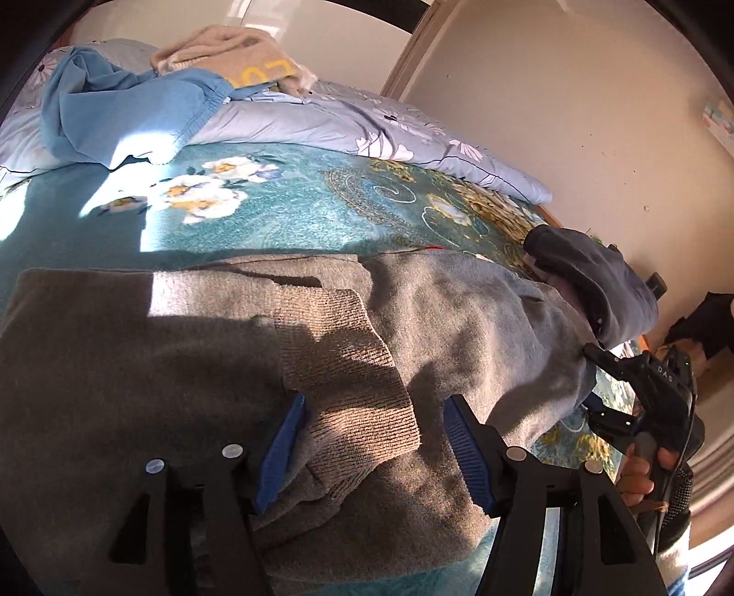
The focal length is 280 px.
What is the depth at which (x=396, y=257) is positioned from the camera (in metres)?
0.226

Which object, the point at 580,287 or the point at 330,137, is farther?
the point at 330,137

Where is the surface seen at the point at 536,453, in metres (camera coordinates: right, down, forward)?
(0.138, 0.110, 0.188)

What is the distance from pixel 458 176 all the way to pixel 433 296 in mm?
515

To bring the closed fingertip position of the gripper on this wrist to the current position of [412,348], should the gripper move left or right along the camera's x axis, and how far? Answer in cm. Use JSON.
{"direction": "right", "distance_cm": 2.6}

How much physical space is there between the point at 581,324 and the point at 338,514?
0.979 ft

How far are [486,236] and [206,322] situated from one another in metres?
0.415

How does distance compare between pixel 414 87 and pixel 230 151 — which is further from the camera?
pixel 414 87

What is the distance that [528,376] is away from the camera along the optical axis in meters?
0.191

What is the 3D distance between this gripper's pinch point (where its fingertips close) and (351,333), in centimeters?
3.1

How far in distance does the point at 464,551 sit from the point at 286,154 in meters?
0.462

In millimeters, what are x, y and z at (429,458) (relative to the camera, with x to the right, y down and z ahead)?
(30, 70, 131)

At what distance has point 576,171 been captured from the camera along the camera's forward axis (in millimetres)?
1443

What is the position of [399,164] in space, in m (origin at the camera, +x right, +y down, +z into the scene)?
(0.054, -0.303, 0.478)

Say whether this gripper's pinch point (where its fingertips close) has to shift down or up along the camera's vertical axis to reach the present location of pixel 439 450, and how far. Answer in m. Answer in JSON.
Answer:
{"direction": "down", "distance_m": 0.033}

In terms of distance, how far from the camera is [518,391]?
180mm

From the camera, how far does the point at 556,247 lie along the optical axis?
0.335 metres

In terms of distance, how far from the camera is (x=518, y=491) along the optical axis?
55mm

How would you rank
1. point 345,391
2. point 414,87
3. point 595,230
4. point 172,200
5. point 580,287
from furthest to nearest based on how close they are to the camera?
point 414,87
point 595,230
point 580,287
point 172,200
point 345,391

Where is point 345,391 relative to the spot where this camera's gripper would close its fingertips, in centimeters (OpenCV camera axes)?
(-1.1, -0.6, -1.6)

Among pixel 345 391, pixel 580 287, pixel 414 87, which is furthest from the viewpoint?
pixel 414 87

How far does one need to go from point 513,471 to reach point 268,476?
6.9 centimetres

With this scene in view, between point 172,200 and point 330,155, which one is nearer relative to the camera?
point 172,200

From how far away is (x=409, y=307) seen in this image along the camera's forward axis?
0.629 feet

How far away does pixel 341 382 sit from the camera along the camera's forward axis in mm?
117

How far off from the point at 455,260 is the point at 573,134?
2289 mm

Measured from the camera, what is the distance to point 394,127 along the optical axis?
1.615 feet
